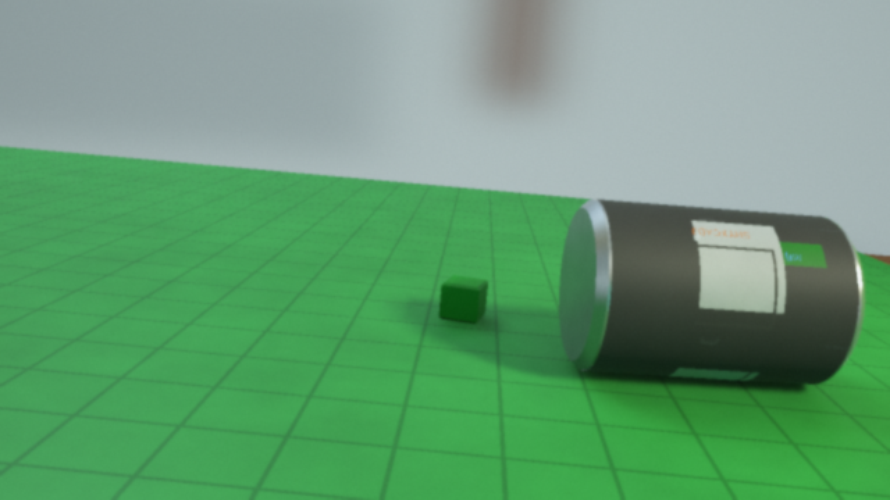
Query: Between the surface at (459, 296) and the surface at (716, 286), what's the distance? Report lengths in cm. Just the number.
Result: 13.3
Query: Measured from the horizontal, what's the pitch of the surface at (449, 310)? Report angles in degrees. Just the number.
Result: 89
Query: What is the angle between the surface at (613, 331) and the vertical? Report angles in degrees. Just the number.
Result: 15
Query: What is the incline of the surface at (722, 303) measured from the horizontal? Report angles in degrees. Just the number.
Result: 82
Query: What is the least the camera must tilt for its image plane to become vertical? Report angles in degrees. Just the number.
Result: 11
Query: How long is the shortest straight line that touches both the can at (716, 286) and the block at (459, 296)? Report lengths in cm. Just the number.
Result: 4.2
